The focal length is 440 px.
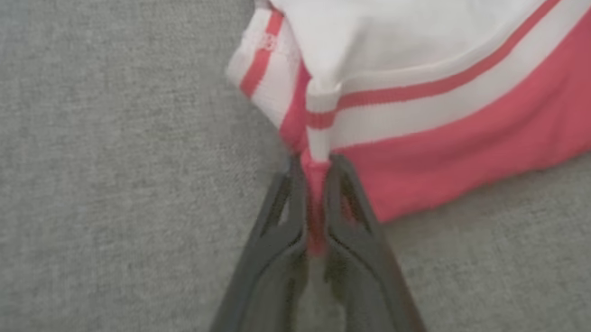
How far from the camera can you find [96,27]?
0.443ft

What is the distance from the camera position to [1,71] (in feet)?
0.405

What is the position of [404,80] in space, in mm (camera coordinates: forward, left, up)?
(111, -28, 22)

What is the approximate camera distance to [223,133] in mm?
122

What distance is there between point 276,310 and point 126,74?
89mm

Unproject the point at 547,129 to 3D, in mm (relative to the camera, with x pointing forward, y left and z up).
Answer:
(127, -75, 11)

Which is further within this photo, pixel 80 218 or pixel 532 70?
pixel 532 70

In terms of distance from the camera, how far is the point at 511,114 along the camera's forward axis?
0.122 m

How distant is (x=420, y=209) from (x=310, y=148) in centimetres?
3.7

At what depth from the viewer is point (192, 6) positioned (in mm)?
144

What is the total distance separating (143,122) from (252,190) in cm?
3.6

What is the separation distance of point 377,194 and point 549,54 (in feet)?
0.254

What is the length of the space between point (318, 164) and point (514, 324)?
2.53 inches

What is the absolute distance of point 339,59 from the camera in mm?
99

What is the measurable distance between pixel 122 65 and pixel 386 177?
0.271 feet

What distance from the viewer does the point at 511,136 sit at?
124 mm

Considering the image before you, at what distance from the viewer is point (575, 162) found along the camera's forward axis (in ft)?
0.441

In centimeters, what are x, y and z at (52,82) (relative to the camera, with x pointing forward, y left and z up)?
(12.4, 6.8, 2.4)

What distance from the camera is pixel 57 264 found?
102 mm

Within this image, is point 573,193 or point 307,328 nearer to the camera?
point 307,328
